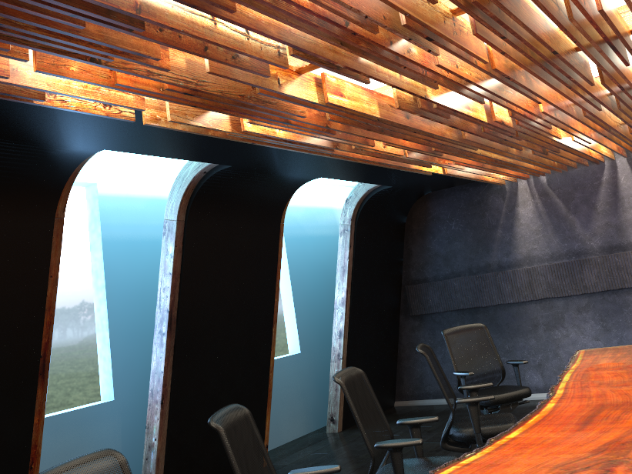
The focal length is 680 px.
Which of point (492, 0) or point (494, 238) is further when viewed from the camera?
point (494, 238)

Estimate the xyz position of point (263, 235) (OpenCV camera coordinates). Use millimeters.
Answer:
(-585, -18, 7595)

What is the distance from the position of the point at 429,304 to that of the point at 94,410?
5302mm

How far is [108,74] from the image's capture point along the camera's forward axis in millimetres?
3359

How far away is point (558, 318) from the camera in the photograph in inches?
370

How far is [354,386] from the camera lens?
4696 mm

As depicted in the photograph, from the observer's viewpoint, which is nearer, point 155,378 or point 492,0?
point 492,0

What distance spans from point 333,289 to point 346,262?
1.62 metres

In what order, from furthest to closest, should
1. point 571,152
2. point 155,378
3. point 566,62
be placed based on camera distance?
point 571,152 > point 155,378 > point 566,62

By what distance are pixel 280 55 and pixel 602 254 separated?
6.96 metres

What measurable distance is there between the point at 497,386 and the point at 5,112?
18.2ft

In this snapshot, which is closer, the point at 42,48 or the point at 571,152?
the point at 42,48

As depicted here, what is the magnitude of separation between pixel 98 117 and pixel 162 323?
2.83 meters

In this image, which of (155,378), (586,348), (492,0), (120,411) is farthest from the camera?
(586,348)

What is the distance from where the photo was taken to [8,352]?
5.12m

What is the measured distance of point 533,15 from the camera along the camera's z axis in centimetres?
361

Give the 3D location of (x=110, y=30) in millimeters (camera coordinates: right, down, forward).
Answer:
(-902, -901, 2851)

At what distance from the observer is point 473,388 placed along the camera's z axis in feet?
19.8

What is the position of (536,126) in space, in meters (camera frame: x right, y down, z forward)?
(1.96, -0.98, 5.96)

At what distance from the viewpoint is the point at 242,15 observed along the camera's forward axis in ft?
9.38

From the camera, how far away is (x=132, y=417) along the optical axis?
719cm

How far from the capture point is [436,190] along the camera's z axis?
33.6 feet

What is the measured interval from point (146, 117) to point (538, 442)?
9.44 feet
